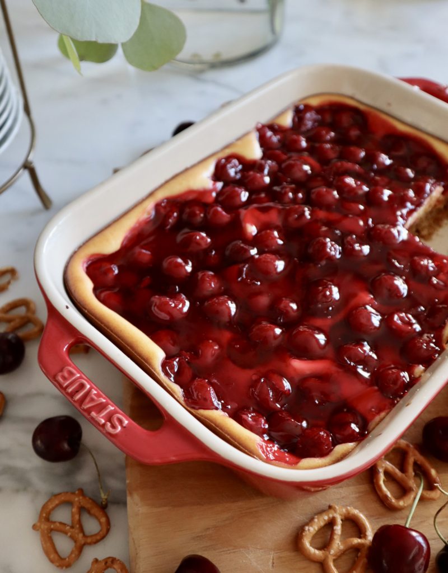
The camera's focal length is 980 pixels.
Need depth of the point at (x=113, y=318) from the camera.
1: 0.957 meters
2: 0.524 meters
2
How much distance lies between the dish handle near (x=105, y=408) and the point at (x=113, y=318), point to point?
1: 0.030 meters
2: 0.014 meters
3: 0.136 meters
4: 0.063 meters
4
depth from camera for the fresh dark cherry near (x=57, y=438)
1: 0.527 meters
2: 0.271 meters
1
